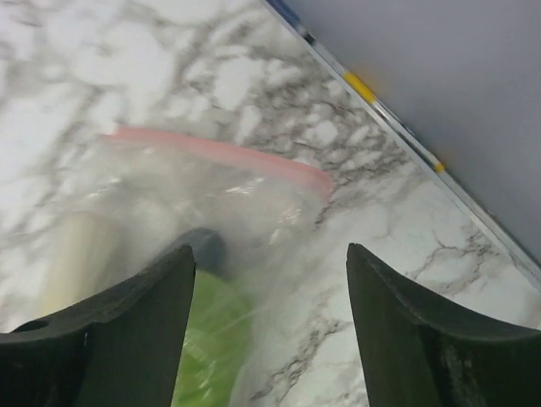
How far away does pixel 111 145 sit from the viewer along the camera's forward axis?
0.362m

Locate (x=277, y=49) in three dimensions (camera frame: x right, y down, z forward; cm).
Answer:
(0.7, -14.7, 36.3)

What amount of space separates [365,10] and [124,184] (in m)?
0.258

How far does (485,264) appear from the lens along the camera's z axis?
1.099 feet

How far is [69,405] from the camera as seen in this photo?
67mm

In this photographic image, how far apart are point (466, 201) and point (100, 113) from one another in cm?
36.2

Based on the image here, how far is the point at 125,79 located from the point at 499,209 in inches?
15.01

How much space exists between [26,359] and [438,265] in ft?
1.114

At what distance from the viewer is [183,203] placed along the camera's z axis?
1.160 ft

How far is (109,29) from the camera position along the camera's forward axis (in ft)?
1.224

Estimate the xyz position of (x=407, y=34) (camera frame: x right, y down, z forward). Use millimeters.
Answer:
(103, -127, 280)

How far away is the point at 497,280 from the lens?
1.093ft

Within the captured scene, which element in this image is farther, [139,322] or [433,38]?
[433,38]

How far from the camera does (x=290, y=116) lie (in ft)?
1.169

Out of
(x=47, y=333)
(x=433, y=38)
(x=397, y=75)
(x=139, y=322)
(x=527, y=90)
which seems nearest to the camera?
(x=47, y=333)

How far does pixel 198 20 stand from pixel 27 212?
0.795 ft

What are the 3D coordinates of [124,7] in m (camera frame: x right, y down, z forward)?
(-0.143, -0.192, 0.375)

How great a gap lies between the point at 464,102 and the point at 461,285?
0.160 metres

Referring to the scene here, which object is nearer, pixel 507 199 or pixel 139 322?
pixel 139 322

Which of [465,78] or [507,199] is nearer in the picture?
[465,78]

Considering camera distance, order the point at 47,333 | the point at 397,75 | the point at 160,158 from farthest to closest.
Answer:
the point at 160,158 > the point at 397,75 > the point at 47,333

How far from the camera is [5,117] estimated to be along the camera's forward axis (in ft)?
1.214

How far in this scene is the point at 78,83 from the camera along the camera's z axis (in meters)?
0.370
